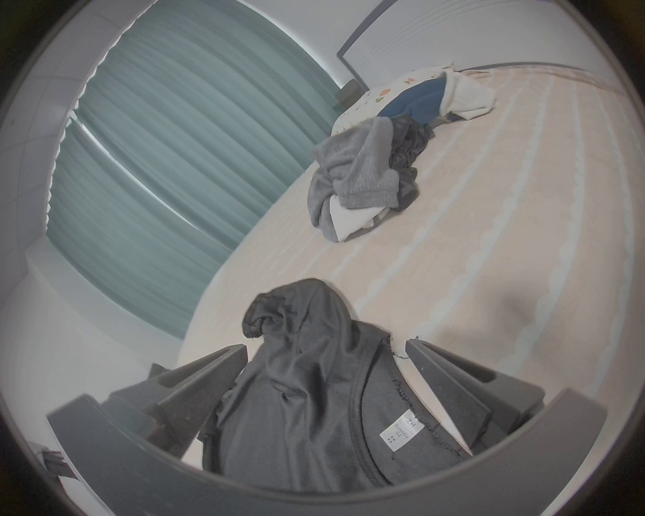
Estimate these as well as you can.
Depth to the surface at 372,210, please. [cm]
about 23.6 centimeters
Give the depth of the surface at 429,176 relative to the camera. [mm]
about 240 millimeters
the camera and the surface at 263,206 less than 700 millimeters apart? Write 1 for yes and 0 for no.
0
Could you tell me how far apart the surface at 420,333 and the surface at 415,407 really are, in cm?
about 6.5 centimeters
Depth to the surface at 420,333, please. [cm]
about 13.8 centimeters
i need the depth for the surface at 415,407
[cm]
about 10.2 centimeters
